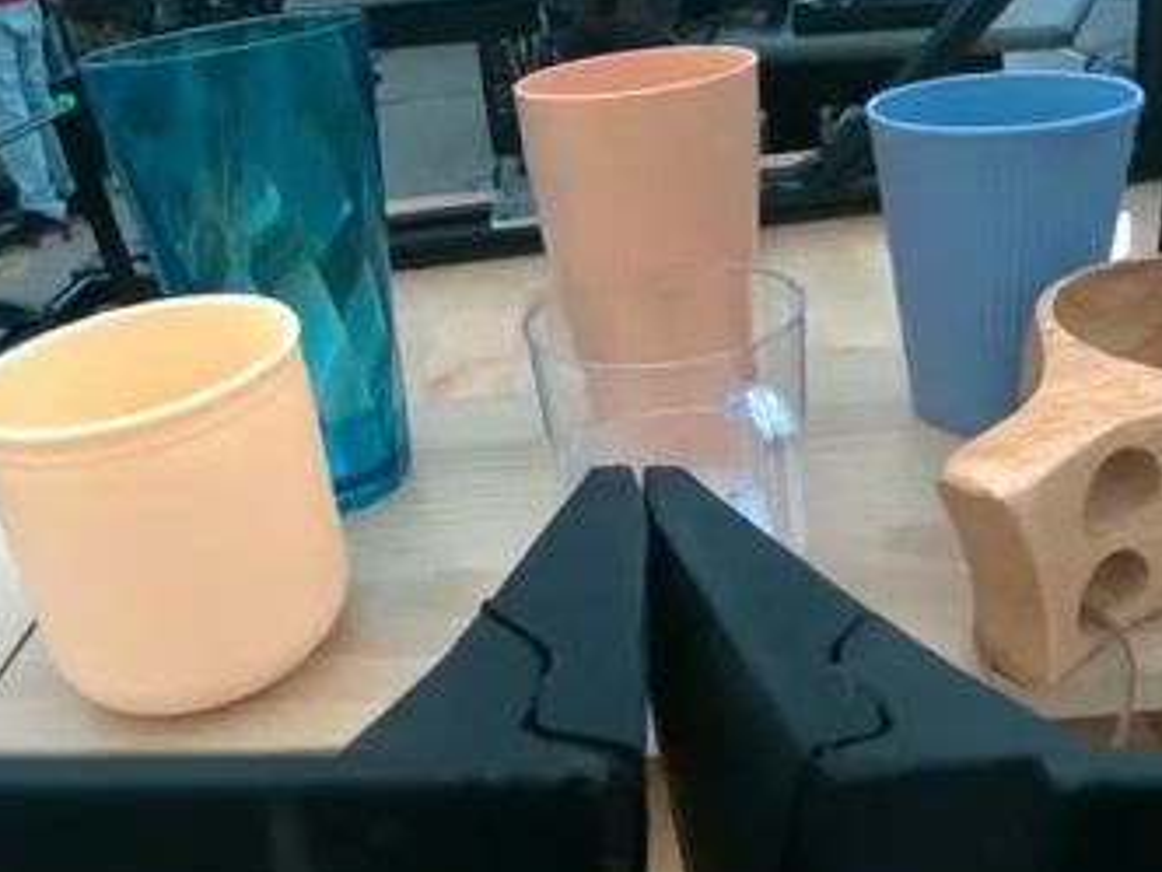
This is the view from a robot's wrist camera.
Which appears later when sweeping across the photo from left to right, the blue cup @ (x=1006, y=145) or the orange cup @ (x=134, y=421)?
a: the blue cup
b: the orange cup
a

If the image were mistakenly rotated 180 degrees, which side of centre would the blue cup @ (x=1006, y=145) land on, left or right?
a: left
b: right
a

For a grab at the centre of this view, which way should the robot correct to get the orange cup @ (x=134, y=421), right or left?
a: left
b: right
a

